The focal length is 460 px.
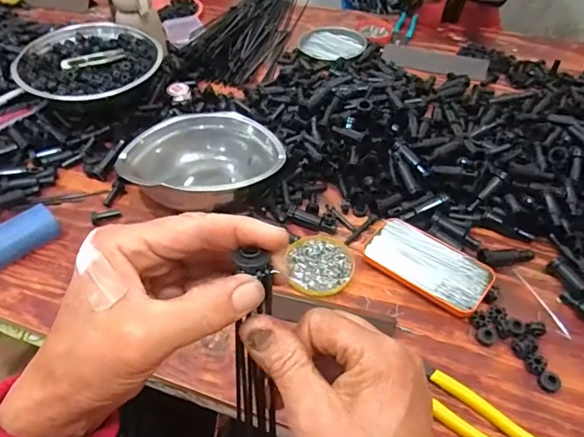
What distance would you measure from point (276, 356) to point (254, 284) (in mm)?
41

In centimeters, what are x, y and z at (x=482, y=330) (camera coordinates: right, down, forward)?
(20.5, 12.1, 49.5)

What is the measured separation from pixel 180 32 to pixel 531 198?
781 millimetres

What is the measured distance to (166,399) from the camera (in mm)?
996

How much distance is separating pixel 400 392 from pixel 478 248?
399mm

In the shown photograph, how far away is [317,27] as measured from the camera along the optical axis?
1.010m

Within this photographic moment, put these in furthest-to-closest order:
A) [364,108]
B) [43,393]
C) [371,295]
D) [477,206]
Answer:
[364,108]
[477,206]
[371,295]
[43,393]

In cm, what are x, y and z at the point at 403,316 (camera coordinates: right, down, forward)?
(12.7, 11.1, 52.2)

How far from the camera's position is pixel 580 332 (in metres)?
0.503

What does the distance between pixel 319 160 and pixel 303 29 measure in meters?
0.479

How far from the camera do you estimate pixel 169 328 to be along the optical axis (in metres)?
0.203

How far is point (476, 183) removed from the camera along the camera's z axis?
2.035 ft

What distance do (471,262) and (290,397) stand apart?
39.1 cm

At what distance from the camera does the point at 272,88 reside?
2.700 ft

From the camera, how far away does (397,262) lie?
1.812ft

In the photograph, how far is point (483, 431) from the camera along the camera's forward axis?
435 mm

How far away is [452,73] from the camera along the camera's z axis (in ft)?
2.794

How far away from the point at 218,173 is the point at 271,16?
0.522m

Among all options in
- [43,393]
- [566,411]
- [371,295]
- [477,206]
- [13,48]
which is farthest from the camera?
[13,48]

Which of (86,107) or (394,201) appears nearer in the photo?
(394,201)

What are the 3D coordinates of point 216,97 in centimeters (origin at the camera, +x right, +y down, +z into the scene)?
(-12.9, -20.7, 79.0)

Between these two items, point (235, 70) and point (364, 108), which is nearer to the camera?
point (364, 108)

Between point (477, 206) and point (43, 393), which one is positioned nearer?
point (43, 393)
